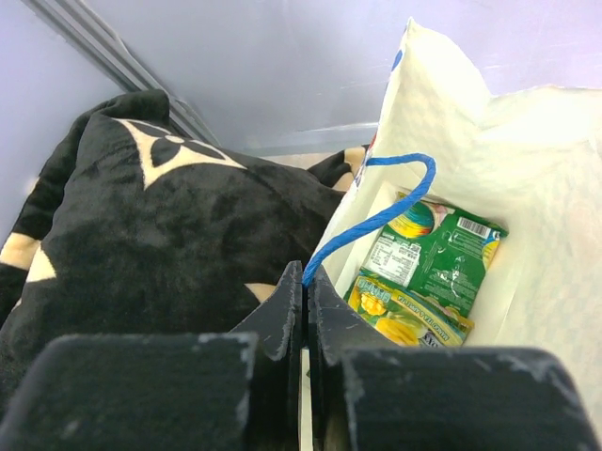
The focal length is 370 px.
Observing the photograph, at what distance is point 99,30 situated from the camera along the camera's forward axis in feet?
1.46

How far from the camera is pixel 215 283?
0.35 metres

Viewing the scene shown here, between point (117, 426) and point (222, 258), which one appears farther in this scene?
point (222, 258)

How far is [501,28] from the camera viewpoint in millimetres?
385

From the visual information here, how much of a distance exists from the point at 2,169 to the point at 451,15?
492mm

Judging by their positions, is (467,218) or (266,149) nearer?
(467,218)

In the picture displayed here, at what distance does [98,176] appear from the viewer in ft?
1.23

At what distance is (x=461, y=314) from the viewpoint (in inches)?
16.29

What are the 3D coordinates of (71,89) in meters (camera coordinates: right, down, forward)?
(-0.284, -0.166, 0.440)

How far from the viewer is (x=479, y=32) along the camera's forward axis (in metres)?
0.39

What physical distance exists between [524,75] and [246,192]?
0.36 meters

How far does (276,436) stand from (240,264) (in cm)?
31.0

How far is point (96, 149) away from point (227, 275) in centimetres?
20.5

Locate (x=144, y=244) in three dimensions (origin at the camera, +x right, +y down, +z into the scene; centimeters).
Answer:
(-15.2, 1.8, 34.4)

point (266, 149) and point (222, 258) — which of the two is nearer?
point (222, 258)

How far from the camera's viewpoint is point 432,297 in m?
0.42

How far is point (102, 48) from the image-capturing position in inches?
17.98

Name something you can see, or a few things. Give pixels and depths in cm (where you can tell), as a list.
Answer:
- green packet (442, 254): 42.6 cm
- bag (546, 188)
- yellow packet (409, 315)
